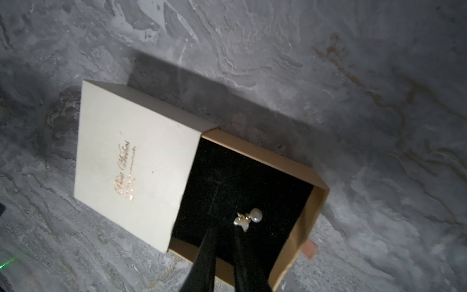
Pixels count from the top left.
### How far is the small shiny earring displaced sideways from the gripper fingers? Use centimetres. Format: JSON Count right as positive.
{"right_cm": 1.0}

### What distance is the small shiny earring from the camera at? Use centimetres. Format: JSON
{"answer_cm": 11.5}

